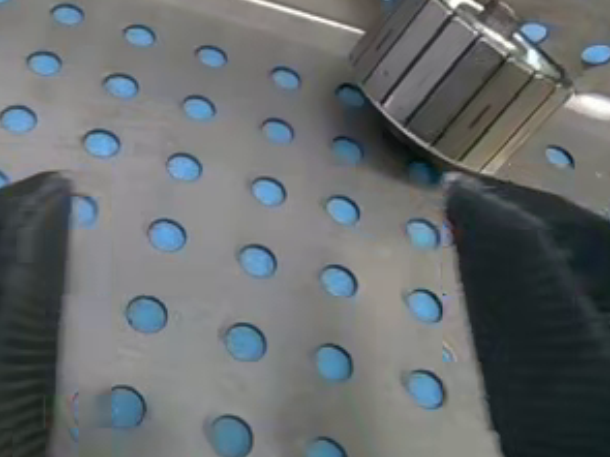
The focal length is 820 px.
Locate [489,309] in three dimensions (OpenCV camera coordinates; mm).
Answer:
(20, 9, 98)

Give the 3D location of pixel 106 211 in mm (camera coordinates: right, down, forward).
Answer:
(-33, -3, 133)

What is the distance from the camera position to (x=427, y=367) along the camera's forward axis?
0.452 feet

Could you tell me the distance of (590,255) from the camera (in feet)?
0.27

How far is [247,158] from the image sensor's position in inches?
5.93

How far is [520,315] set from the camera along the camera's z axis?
0.09 m

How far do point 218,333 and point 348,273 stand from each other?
2.8 centimetres

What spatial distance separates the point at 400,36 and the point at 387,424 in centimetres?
6.8

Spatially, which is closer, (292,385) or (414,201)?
(292,385)

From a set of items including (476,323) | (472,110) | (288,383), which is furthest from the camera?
(472,110)

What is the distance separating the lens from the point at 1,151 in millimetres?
132

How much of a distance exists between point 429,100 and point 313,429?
0.06 meters

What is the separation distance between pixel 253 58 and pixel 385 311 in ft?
0.20

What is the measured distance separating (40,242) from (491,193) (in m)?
0.05

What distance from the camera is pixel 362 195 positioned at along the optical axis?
0.16 metres

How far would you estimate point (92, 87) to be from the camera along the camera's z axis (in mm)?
147

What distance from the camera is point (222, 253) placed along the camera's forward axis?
5.38 inches

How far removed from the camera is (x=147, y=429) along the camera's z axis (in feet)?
0.38

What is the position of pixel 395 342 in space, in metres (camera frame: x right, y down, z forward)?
(0.014, 0.018, 0.139)

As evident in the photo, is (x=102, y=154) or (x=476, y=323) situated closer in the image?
(x=476, y=323)

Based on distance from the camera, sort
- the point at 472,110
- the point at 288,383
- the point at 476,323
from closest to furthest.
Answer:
the point at 476,323 < the point at 288,383 < the point at 472,110

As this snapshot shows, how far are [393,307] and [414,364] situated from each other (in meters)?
0.01

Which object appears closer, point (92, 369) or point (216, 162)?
point (92, 369)
